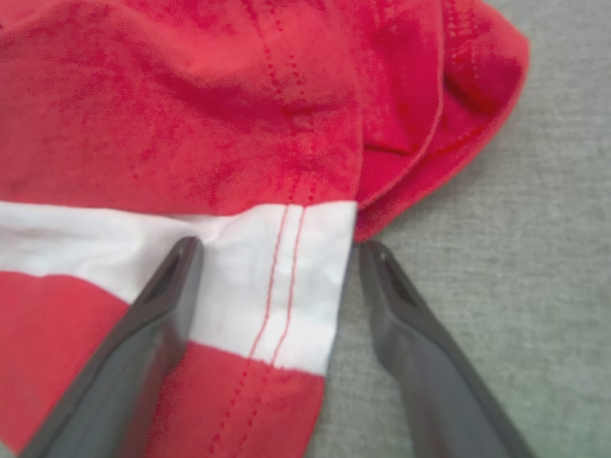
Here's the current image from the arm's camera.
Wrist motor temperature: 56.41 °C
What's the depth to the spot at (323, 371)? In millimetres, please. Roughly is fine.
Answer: 89
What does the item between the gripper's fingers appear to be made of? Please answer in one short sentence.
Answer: It appears to be made of fabric.
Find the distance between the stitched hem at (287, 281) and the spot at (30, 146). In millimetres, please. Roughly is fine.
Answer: 83
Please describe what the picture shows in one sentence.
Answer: The picture shows two dark gripper fingers positioned around the stitched edge of a red cloth with a white stripe, which rests on a grey woven surface.
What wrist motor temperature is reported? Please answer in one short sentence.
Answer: The reported wrist motor temperature is 56.41 °C.
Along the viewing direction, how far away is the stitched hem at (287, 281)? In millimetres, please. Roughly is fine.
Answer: 95
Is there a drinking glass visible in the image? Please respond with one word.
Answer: No
